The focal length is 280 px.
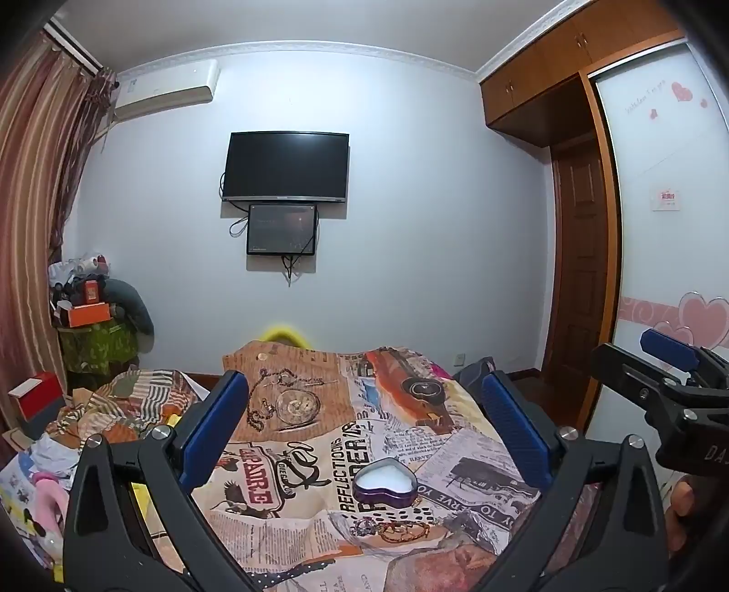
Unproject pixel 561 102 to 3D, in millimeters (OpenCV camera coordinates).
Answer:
(1193, -1166, 1082)

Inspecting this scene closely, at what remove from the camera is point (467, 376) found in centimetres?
166.8

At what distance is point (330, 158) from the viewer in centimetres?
148.0

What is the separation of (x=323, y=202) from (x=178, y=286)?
3.361ft

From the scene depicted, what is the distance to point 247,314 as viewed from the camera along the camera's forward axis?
1551 millimetres

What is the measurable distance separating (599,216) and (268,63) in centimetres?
254.0

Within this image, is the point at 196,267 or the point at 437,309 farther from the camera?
the point at 437,309

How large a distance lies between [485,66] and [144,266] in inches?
110.83

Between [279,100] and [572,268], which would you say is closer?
[279,100]

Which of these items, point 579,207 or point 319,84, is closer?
point 319,84

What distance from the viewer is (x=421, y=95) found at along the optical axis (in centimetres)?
160.4

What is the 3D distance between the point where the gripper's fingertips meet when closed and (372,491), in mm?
331

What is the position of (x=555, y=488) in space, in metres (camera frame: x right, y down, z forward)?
(0.048, 0.049, 0.045)

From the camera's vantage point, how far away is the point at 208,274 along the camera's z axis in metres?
1.47

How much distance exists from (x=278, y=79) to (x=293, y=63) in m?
0.18

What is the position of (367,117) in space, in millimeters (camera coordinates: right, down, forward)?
(17, -1135, 1556)

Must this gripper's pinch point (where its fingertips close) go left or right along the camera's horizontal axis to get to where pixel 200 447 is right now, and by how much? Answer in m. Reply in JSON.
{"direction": "left", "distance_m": 0.052}

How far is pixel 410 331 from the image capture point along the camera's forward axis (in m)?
1.78

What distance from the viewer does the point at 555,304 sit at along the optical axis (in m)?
1.89

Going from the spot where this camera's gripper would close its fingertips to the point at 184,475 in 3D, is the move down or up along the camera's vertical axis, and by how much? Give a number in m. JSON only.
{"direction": "down", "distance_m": 0.018}

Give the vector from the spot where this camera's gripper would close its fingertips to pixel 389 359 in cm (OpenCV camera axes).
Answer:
(9.0, 21.2, 89.9)

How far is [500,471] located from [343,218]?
148.7cm

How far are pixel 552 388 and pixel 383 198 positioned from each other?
1.98m

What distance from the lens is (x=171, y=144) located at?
51.34 inches

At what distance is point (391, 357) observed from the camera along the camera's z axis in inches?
40.84
